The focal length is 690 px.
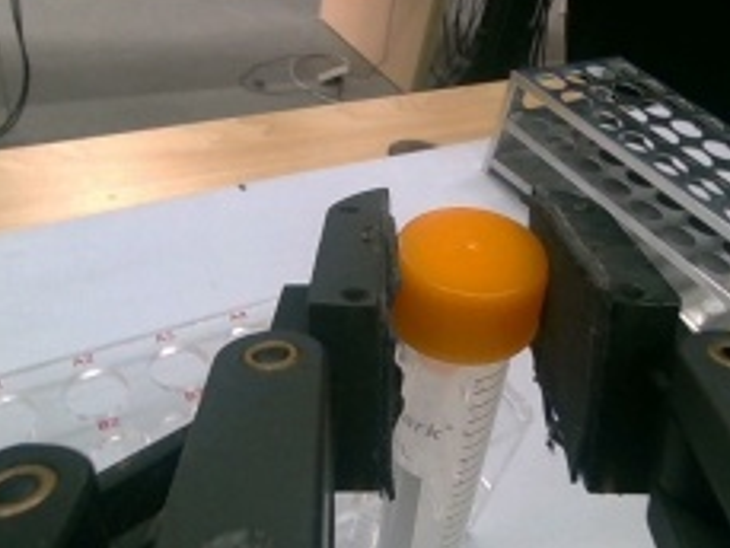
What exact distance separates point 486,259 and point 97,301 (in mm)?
264

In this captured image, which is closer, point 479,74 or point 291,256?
point 291,256

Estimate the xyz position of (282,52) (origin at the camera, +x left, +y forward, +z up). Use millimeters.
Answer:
(253, 2104, 681)

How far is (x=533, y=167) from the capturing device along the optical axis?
42.6 centimetres

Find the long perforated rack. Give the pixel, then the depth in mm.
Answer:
[671, 176], 346 mm

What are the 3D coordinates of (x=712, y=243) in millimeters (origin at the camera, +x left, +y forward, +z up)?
(-183, 357, 16)

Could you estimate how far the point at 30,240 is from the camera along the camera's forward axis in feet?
1.100

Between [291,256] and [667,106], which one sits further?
[667,106]

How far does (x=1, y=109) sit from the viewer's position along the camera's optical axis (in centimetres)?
157.9

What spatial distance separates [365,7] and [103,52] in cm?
77.5

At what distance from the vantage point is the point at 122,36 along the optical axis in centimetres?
198.1

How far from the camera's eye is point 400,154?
1.489ft

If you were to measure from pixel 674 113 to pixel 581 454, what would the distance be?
1.287 ft

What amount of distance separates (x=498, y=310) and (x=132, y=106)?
1.776m

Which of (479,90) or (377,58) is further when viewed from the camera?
(377,58)

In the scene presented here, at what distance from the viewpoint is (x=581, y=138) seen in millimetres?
408

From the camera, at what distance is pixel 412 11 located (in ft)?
6.081

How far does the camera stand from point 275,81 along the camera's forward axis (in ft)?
6.401
